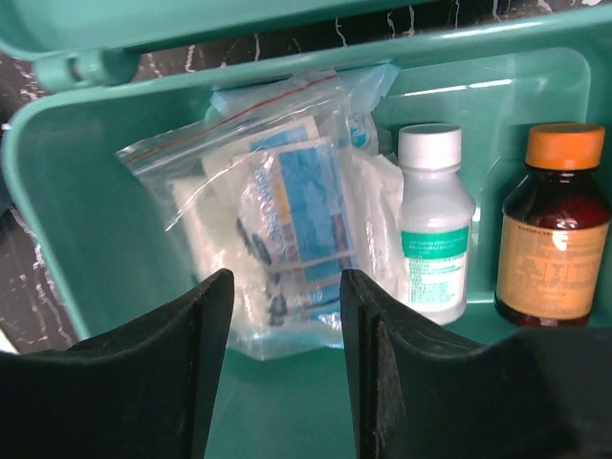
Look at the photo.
Estimate the distance from the camera to the surface at (238, 398). (Unit: centimeters) 19.5 cm
Estimate the distance from the camera to the surface at (402, 97). (Unit: centimeters) 19.5 cm
Estimate the distance from the camera to the surface at (196, 29). (Unit: centimeters) 8.9 cm
Estimate the distance from the camera to the surface at (392, 120). (Unit: centimeters) 20.0 cm
Estimate the distance from the camera to the surface at (148, 258). (Unit: centimeters) 16.6 cm
Estimate the distance from the camera to the surface at (581, 335). (Unit: centimeters) 3.4 cm
depth of the surface at (285, 200)
(Unit: centimeters) 15.3 cm
I need the actual distance from the surface at (148, 258) to the surface at (402, 97), not the on-screen one. (Unit: centimeters) 14.8 cm
